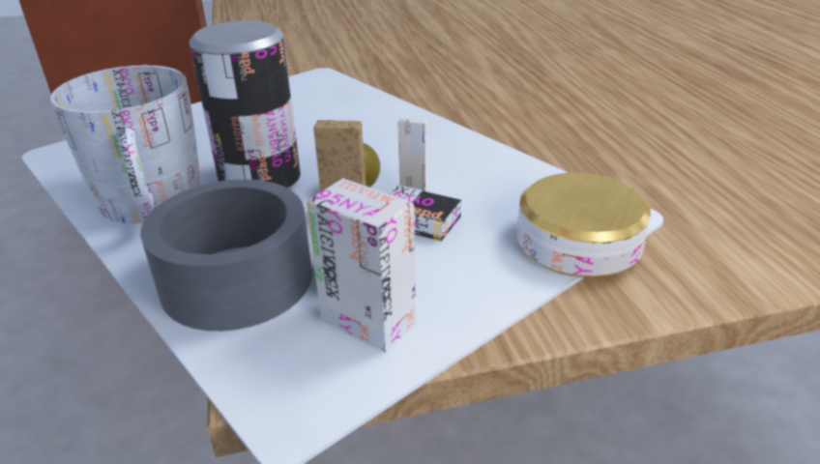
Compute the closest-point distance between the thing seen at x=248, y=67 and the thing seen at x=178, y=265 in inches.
roughly 2.0 in
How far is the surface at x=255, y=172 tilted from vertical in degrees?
roughly 0 deg
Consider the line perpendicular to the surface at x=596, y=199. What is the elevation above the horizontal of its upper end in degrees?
roughly 90 deg
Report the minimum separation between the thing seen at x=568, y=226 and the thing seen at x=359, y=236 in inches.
roughly 3.8 in
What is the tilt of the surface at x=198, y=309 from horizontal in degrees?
roughly 90 deg
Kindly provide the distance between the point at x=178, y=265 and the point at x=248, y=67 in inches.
roughly 6.3 in
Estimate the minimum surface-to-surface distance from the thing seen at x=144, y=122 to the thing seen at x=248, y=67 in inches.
roughly 0.3 in
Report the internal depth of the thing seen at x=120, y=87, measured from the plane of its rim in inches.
roughly 3.3 in
